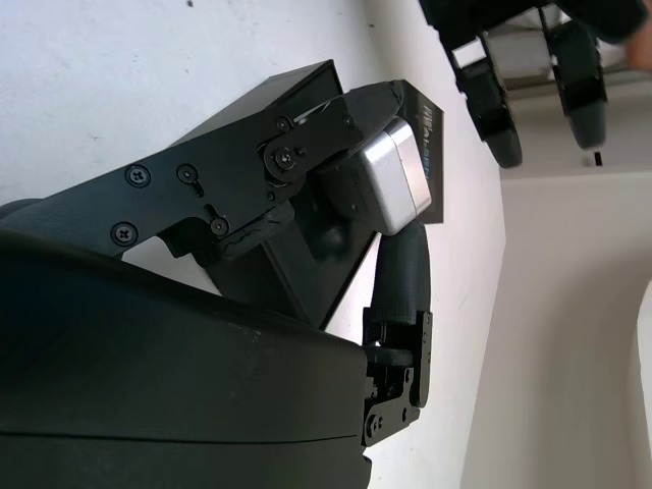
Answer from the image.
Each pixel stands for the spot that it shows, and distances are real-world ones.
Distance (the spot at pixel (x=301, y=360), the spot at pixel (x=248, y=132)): 5 centimeters
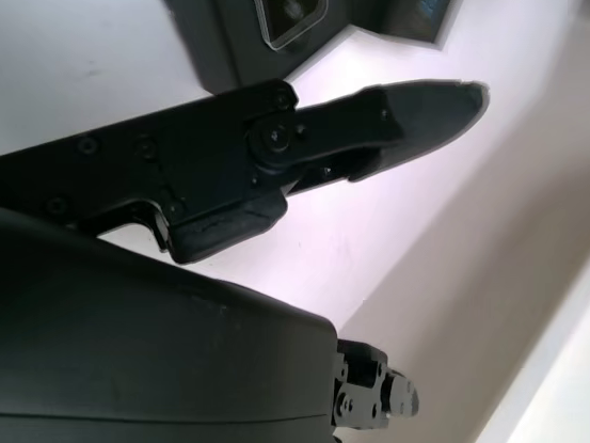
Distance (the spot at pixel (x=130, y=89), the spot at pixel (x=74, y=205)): 15 centimeters
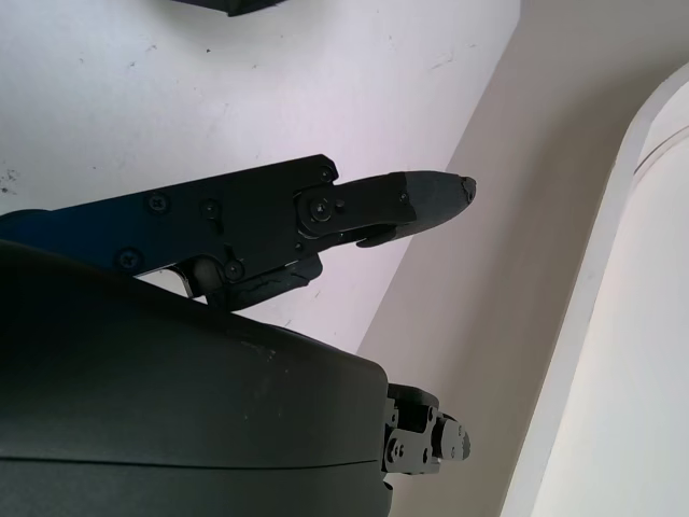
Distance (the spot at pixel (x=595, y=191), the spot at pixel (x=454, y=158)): 26 centimeters
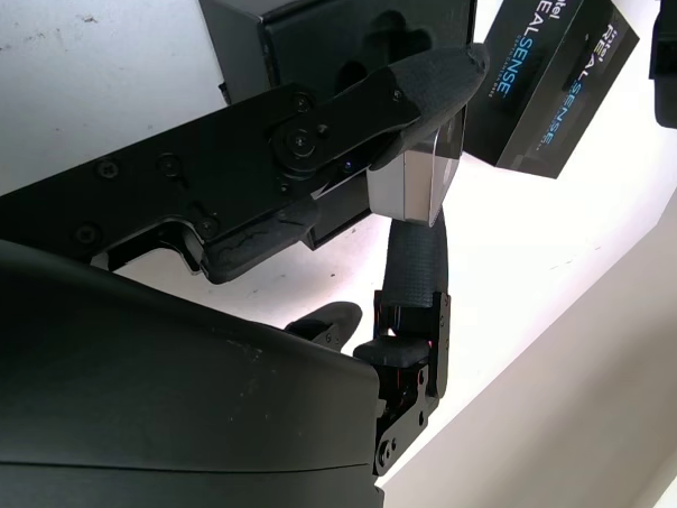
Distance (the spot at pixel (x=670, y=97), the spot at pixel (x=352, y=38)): 19 centimeters
